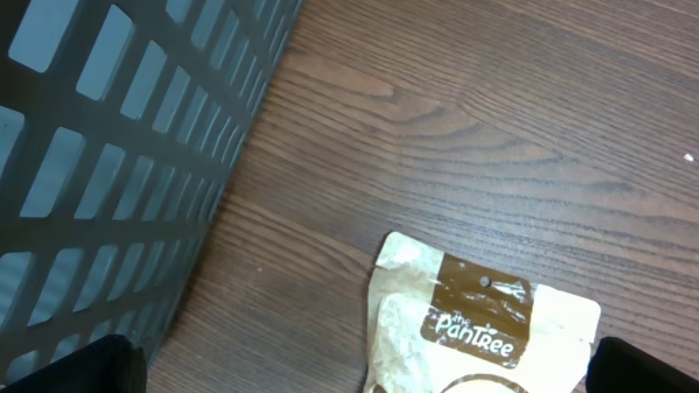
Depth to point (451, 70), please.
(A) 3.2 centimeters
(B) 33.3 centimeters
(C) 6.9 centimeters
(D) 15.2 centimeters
(B)
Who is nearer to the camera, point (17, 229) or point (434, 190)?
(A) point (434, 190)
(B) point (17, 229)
(B)
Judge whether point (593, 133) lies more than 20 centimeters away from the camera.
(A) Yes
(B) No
(A)
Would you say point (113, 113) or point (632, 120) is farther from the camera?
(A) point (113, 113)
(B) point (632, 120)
(B)
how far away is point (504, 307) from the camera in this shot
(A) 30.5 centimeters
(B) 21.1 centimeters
(A)
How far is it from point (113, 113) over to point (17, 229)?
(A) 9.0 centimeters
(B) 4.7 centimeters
(B)
